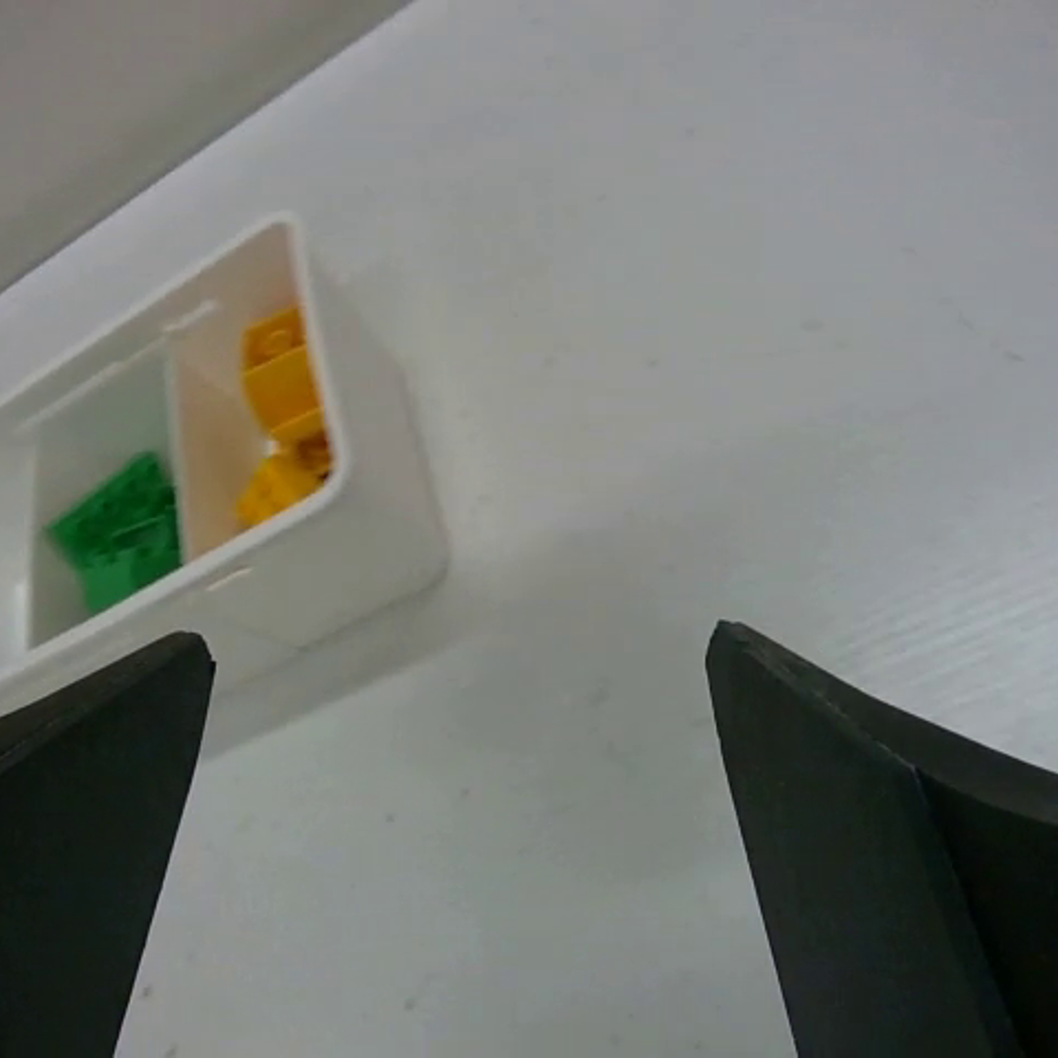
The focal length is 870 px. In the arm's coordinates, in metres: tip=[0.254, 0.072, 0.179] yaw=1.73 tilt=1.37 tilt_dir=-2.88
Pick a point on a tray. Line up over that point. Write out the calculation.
Tray: at (362, 541)
Where the gripper would land: (708, 794)
Gap right in the image ≈ -0.095 m
Gap up in the image ≈ 0.087 m
Image right, in the arm's axes = (cos(yaw), sin(yaw)) = (cos(1.73), sin(1.73)) = (-0.159, 0.987)
Image up, in the arm's axes = (-sin(yaw), cos(yaw)) = (-0.987, -0.159)
Move = gap right × image right + gap up × image up = -0.095 × (-0.159, 0.987) + 0.087 × (-0.987, -0.159) = (-0.071, -0.108) m
New position = tip + move = (0.254, 0.072) + (-0.071, -0.108) = (0.183, -0.036) m
Length of the move = √((-0.071)² + (-0.108)²) = 0.129 m
Lined up before moving (within 0.02 m)? 0.129 ≥ 0.02, so no
